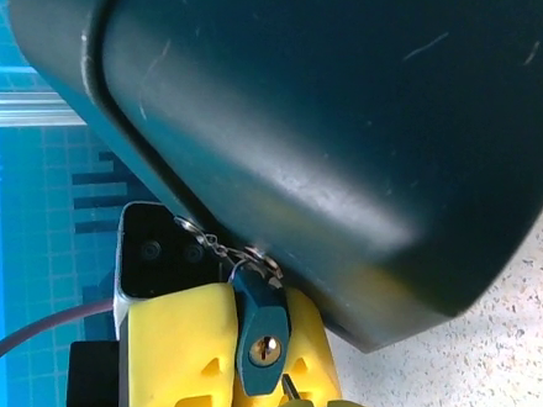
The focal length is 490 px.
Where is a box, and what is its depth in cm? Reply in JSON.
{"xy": [353, 95], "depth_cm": 6.1}
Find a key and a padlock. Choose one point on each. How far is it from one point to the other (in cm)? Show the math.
Key: at (288, 384), depth ≈ 12.9 cm
Padlock: at (259, 329), depth ≈ 11.7 cm
Gap in the image plane ≈ 1.8 cm
Depth gap = 12.9 - 11.7 = 1.2 cm
Distance = sqrt(gap in the image plane^2 + depth gap^2) = sqrt(1.8^2 + 1.2^2) = 2.2 cm
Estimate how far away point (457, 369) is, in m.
0.290
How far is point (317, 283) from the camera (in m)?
0.112
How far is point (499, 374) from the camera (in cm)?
25.2
